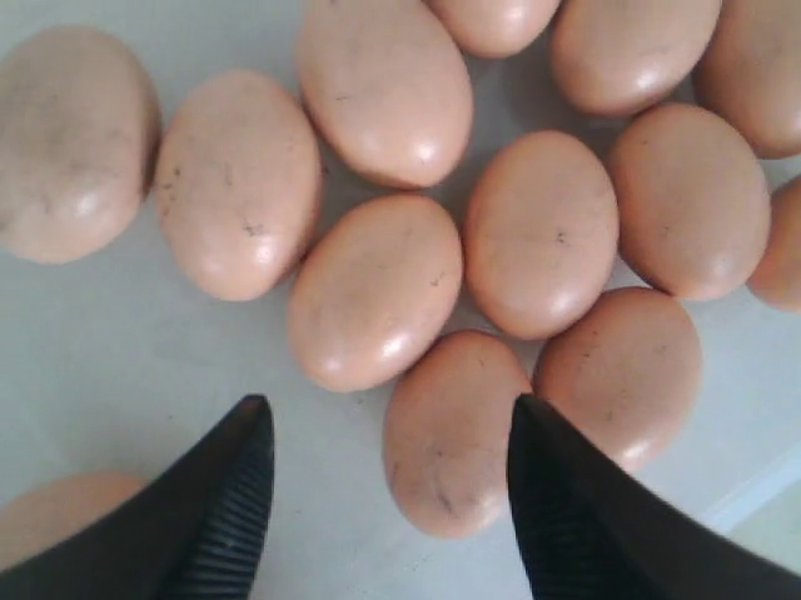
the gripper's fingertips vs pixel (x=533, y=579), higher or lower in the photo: higher
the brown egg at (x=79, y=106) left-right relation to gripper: left
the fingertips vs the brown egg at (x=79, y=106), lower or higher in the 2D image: lower
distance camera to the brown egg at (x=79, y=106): 13.6 cm
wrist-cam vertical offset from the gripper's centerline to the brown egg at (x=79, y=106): up by 5.8 cm
